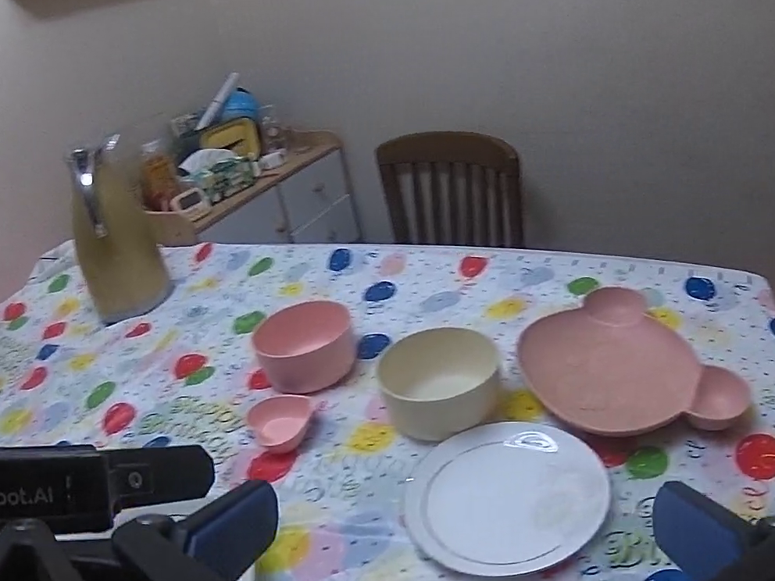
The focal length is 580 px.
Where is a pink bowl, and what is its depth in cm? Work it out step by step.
Position in the image: (299, 330)
Edges: (257, 360), (354, 335)
Apparent span = √((354 − 257)² + (360 − 335)²) = 100 px
Actual span ≈ 10.2 cm
Depth = focal length × actual span ÷ apparent span = 580 × 10.2 ÷ 100 = 59.2 cm
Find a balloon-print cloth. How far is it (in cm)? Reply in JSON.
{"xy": [34, 372], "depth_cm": 68.8}
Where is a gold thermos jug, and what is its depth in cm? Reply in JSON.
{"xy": [117, 249], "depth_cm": 76.0}
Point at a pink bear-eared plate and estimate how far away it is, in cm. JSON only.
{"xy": [603, 365], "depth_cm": 55.9}
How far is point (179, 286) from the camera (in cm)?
88.0
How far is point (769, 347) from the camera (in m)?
0.544
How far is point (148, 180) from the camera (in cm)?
106.3
